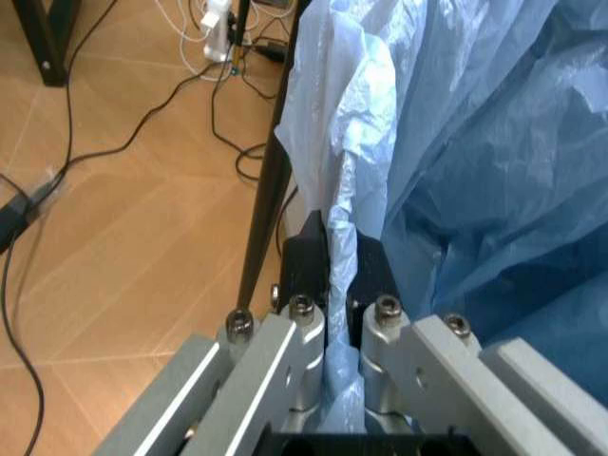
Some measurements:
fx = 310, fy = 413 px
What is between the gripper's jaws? Part of a blue plastic bag.
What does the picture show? A metal gripper with black fingertips pinches a thin blue plastic bag above a wood-look floor with black and white cables on it.
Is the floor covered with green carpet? No, the floor has a light brown wood look.
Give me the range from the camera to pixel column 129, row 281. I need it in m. Around 0.755m.
